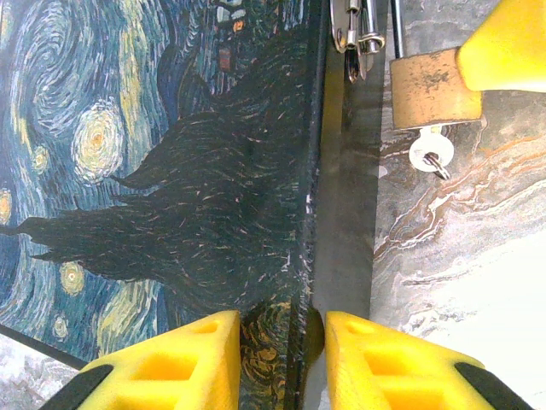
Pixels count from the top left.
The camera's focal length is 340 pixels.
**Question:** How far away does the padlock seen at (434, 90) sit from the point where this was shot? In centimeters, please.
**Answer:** 12.1

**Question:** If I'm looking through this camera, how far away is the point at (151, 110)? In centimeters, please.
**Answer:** 11.9

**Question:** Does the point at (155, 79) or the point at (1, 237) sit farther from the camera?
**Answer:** point at (1, 237)

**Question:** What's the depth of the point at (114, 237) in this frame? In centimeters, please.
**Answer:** 12.2

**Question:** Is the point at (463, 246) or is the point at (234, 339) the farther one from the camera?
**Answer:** point at (463, 246)

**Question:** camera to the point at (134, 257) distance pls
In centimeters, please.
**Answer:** 11.7

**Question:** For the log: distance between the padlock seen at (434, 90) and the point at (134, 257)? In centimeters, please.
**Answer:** 12.3

